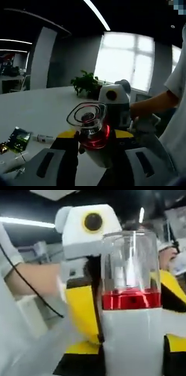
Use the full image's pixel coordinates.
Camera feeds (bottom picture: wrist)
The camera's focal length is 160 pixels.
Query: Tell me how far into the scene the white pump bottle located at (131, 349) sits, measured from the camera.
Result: It's roughly 8.7 centimeters from the lens.
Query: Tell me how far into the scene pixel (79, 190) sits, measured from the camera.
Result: It's roughly 313.9 centimeters from the lens.
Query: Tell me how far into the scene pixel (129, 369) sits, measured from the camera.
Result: It's roughly 8.7 centimeters from the lens.
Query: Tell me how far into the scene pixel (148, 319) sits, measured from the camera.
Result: It's roughly 8.7 centimeters from the lens.
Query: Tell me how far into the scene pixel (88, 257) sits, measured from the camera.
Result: It's roughly 20.0 centimeters from the lens.
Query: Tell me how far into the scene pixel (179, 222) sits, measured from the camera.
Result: It's roughly 442.9 centimeters from the lens.
